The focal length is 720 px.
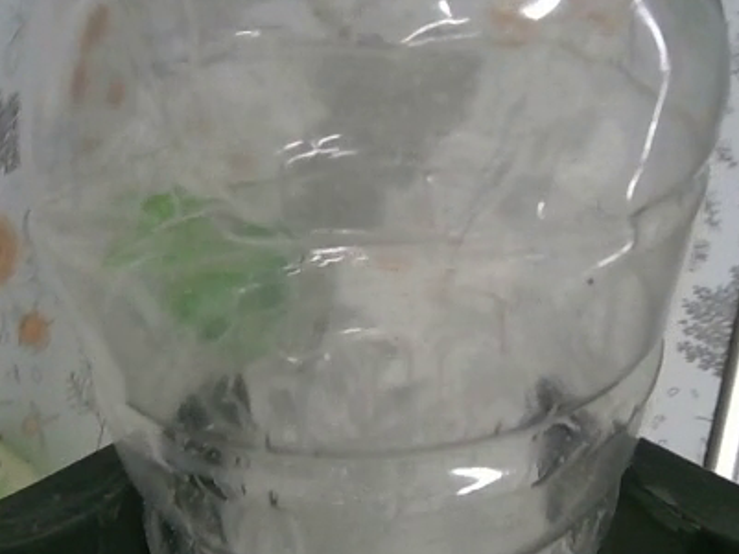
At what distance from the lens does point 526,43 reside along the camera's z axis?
428 millimetres

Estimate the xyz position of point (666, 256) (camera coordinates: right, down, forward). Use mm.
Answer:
(142, -10, 342)

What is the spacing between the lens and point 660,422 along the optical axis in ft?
1.072

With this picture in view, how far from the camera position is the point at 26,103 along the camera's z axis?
401 millimetres

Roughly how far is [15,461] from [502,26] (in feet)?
1.157

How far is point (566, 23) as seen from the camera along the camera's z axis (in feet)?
1.396

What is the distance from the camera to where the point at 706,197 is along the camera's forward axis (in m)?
0.342

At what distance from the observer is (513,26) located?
430 mm

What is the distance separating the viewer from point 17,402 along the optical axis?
0.372m

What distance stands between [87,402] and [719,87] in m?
0.354

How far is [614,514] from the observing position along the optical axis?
0.093 metres

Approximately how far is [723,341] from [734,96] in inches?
4.74

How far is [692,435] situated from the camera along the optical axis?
324 mm

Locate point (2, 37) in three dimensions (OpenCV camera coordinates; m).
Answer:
(-0.206, -0.135, 0.411)

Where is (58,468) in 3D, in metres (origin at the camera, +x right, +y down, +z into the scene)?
(-0.157, 0.097, 0.363)
